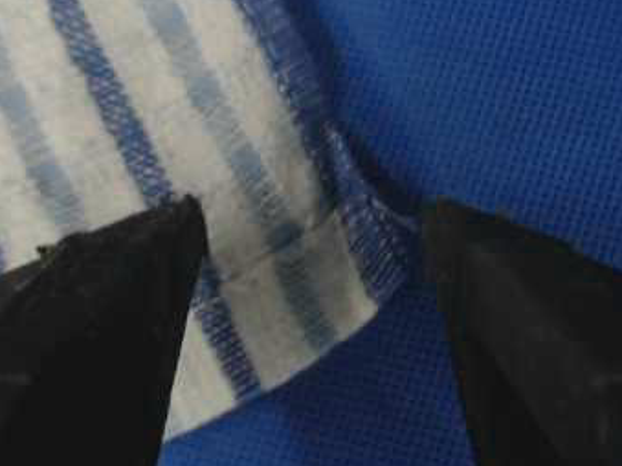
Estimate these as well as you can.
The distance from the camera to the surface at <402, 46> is 18.7 cm.
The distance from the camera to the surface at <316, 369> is 18.3 cm.
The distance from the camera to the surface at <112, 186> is 18.8 cm.
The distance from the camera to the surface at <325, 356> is 18.3 cm.
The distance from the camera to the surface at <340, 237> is 18.6 cm.
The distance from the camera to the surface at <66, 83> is 19.1 cm.
